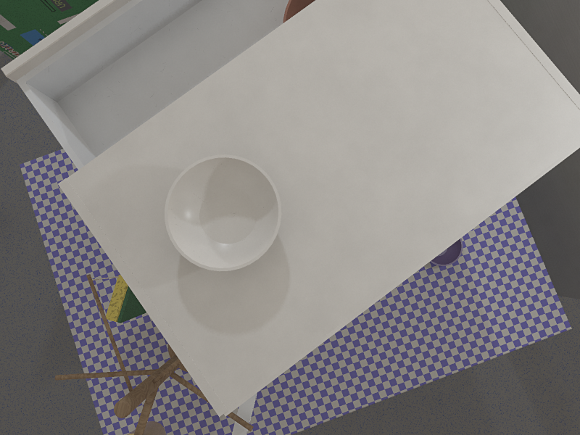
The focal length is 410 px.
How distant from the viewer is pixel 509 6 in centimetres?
94.5

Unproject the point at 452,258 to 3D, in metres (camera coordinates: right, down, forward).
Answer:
(0.350, 0.088, 0.885)

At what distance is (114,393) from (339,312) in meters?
0.697

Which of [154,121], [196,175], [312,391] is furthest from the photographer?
[312,391]

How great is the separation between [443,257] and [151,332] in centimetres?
66.2

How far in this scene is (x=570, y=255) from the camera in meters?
1.052

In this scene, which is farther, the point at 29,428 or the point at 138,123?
the point at 29,428

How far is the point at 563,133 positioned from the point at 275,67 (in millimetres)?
318

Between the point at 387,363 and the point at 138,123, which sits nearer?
the point at 138,123

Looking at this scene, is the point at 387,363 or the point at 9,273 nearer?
the point at 387,363

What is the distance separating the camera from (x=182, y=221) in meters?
0.419

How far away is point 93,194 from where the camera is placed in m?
0.440

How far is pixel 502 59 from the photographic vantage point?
1.464 feet

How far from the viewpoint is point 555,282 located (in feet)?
3.790

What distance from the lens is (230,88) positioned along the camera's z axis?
44.8 cm

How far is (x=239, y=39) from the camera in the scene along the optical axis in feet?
1.802

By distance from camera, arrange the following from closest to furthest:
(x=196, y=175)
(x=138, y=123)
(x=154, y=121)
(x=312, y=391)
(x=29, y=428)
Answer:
(x=196, y=175) < (x=154, y=121) < (x=138, y=123) < (x=312, y=391) < (x=29, y=428)

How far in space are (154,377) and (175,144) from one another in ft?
1.257

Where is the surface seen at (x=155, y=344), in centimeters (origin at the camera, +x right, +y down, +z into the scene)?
(-29.5, 27.8, 89.9)

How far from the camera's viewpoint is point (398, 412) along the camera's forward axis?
67.14 inches

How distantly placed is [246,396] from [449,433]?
1.622 meters

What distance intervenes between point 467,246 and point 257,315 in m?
0.645

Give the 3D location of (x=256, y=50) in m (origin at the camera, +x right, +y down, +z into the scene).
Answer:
(-0.037, -0.184, 0.452)
